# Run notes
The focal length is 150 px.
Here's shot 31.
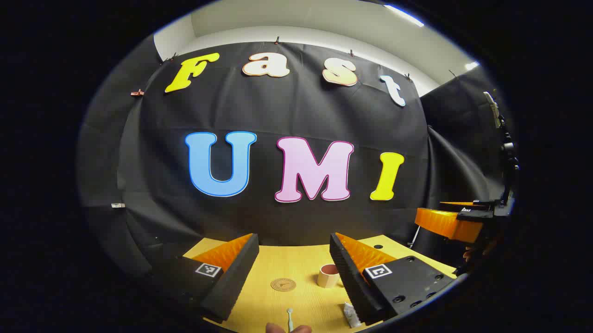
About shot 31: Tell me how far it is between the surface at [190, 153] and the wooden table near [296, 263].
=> 0.734 m
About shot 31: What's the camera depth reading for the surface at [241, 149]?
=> 0.566 m
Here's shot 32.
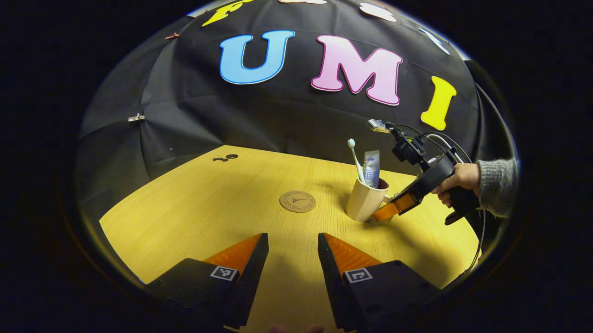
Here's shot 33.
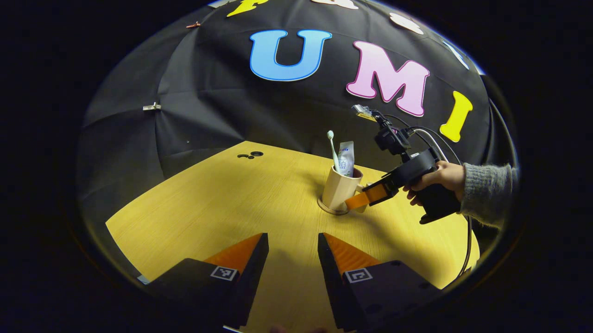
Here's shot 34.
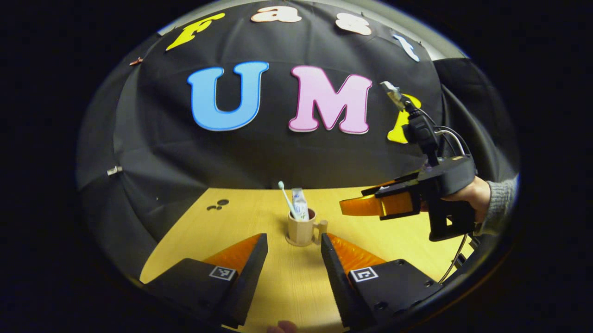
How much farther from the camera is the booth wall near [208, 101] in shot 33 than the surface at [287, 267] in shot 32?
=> 0.345 m
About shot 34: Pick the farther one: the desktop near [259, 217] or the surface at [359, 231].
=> The desktop near [259, 217]
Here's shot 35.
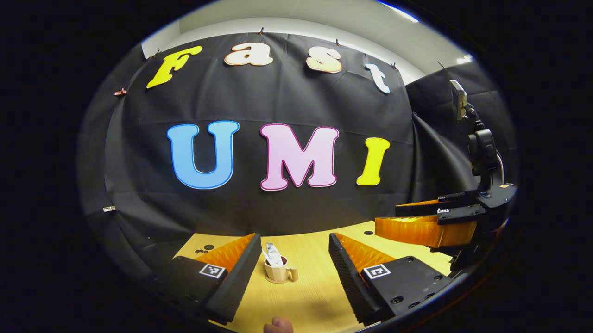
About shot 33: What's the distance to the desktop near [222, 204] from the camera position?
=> 0.298 m
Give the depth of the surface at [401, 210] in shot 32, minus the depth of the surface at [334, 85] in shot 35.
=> -0.392 m
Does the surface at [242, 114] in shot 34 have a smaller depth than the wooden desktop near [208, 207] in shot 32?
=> Nope
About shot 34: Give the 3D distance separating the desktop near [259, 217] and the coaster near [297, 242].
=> 0.190 m
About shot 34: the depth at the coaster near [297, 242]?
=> 0.380 m
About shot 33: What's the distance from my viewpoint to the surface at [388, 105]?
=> 0.436 m
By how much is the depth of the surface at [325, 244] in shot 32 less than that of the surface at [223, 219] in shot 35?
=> 0.484 m
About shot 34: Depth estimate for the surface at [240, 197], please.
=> 0.634 m
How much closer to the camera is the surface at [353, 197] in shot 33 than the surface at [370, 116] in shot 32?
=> 0.183 m
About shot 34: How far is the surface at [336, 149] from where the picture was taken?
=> 0.610 m
